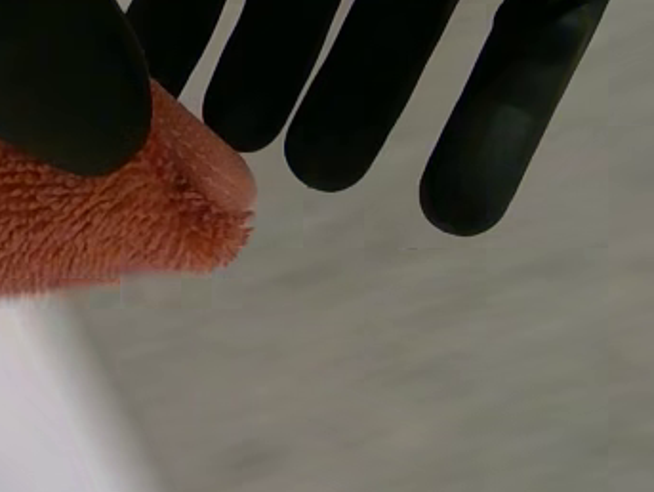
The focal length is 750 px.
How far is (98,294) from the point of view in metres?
0.51

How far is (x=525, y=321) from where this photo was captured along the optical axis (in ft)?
1.52

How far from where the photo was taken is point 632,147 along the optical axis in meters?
0.47

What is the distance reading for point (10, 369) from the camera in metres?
0.40

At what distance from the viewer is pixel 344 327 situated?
1.579ft

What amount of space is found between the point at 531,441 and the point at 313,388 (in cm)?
13.0

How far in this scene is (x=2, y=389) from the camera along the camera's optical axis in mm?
380

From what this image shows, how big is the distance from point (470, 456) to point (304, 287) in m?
0.14

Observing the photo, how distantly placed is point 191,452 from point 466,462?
0.17 meters

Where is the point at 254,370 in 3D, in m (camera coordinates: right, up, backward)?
(-0.048, -0.080, -0.487)

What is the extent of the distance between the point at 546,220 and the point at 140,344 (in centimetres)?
27.2

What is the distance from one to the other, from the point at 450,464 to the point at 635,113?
237 millimetres

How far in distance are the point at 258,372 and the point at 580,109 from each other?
25.9cm

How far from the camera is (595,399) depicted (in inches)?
17.74

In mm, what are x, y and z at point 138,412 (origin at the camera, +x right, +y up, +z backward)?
(-126, -111, -495)

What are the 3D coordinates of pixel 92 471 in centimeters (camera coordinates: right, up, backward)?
(-13.3, -12.8, -41.8)

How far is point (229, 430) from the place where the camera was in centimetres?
48.3

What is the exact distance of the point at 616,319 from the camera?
456 mm
